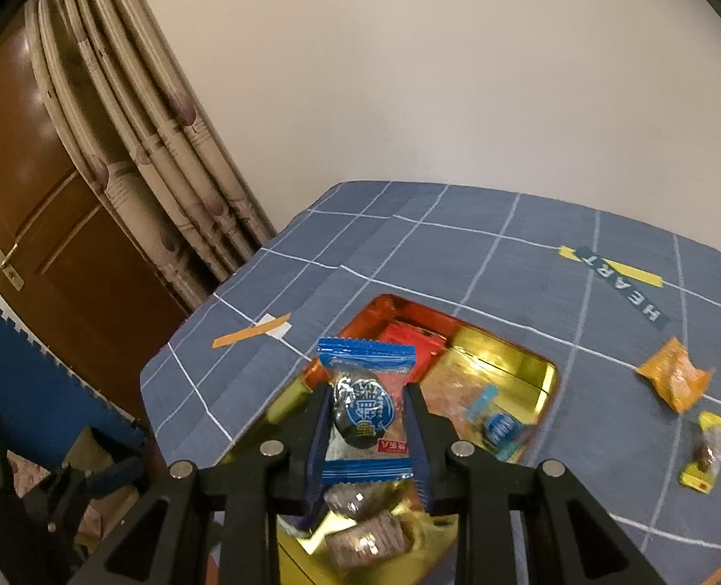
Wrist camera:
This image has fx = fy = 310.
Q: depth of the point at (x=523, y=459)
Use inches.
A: 6.9
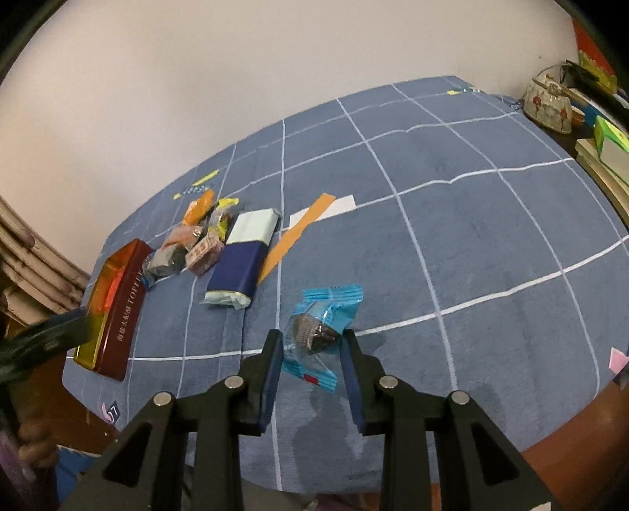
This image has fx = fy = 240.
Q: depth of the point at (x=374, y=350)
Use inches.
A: 6.2
